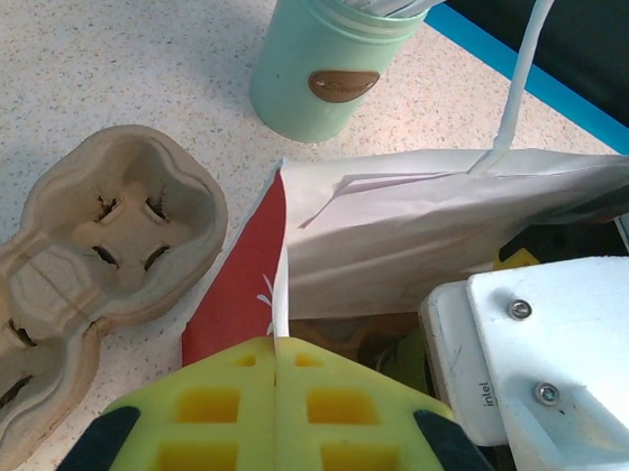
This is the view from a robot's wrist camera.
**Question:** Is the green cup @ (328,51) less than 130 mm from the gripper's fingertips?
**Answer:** No.

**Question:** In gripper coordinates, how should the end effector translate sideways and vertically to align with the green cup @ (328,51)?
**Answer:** Right: 36 mm, up: 27 mm.

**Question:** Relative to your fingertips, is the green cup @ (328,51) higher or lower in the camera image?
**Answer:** Higher.

